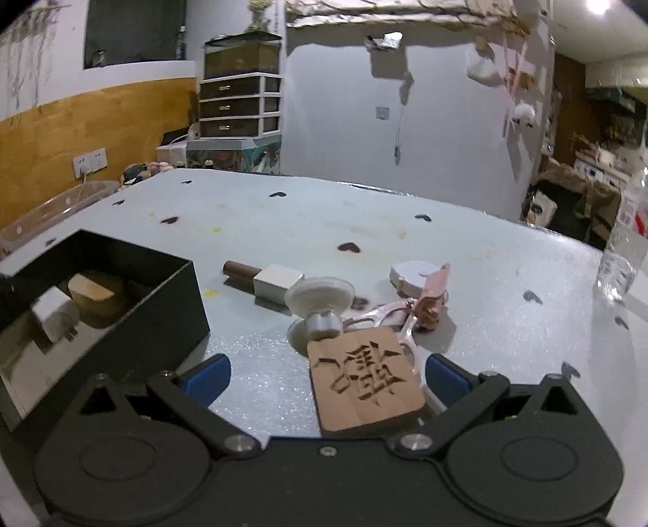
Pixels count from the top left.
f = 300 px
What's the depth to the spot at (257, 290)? 280 mm.
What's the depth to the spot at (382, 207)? 497 mm.
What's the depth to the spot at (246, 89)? 1025 mm.
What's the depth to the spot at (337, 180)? 1327 mm.
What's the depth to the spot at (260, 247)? 368 mm.
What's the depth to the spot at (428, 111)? 1038 mm.
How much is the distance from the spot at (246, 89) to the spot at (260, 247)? 1030 mm.
